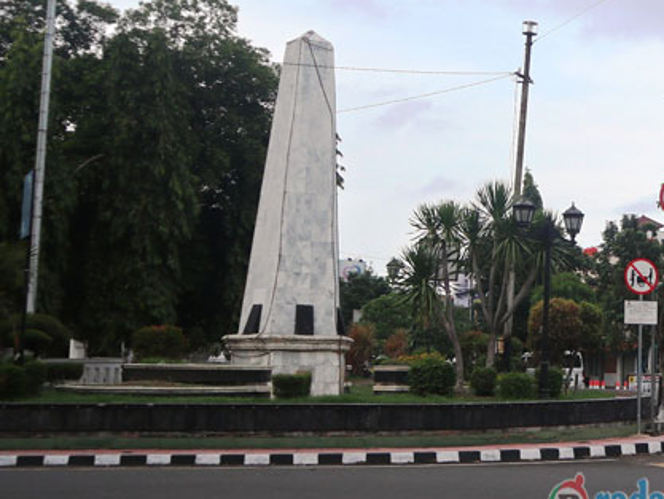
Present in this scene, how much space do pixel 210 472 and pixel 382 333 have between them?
48.4 m

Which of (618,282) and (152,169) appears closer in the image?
(152,169)

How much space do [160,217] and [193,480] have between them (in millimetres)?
23311

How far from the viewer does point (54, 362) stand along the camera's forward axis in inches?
829

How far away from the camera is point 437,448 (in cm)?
1396

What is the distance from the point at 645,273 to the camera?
53.1 feet

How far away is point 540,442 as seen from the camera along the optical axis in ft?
48.2

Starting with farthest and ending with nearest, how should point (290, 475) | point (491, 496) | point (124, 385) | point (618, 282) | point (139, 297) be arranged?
point (618, 282)
point (139, 297)
point (124, 385)
point (290, 475)
point (491, 496)

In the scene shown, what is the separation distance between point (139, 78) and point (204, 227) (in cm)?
678

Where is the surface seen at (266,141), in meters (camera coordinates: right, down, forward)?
(-2.41, -4.03, 37.08)

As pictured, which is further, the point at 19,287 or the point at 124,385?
the point at 19,287

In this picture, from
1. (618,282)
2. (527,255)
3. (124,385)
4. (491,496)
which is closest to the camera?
(491,496)

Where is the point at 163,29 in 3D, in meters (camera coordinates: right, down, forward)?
(-6.08, -7.95, 36.40)

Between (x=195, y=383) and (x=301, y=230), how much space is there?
4.18m

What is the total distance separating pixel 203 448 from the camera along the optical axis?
13.7 metres

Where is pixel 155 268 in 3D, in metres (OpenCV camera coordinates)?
(-5.91, 0.65, 33.65)

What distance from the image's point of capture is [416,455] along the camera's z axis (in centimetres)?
1324

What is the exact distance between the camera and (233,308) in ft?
119

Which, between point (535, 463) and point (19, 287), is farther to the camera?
point (19, 287)

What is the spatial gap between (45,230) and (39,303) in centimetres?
254

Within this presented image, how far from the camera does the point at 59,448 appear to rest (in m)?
13.4

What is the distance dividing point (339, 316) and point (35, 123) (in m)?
15.4

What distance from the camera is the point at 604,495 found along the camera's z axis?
30.4 ft
